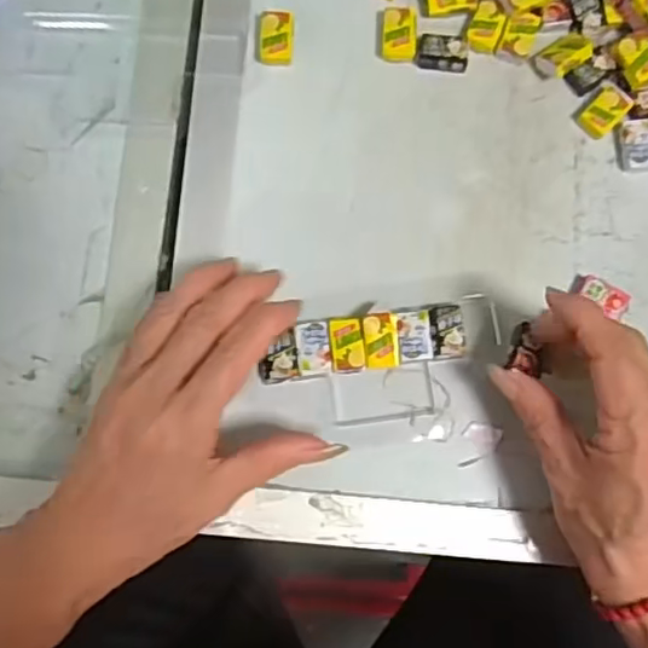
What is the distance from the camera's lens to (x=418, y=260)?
37.6 centimetres

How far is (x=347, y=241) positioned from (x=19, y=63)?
195 mm

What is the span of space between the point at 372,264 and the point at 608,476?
0.156m

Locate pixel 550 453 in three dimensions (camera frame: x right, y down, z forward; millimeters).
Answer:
(99, 57, 311)

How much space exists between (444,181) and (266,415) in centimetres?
15.2

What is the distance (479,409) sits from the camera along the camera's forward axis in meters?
0.358

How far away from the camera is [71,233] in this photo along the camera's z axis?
0.373m

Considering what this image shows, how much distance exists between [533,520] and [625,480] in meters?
0.073

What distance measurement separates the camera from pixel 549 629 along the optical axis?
0.461 meters

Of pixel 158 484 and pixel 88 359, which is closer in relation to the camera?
pixel 158 484

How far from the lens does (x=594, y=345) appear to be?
29.1cm

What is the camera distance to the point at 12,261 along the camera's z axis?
37.1 centimetres

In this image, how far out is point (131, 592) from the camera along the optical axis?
0.487m

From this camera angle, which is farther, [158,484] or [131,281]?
[131,281]

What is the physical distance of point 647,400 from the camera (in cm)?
28.3

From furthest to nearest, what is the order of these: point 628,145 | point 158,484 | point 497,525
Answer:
point 628,145, point 497,525, point 158,484

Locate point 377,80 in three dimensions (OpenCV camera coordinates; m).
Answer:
(0.029, -0.127, 0.384)

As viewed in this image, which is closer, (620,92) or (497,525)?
(497,525)

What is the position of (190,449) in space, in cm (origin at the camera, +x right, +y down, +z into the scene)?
(-5.4, 5.1, 29.3)

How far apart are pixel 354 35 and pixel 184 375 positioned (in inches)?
8.20

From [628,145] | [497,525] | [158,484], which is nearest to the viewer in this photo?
[158,484]

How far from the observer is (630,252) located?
37.3cm

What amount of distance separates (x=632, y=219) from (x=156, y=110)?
256mm
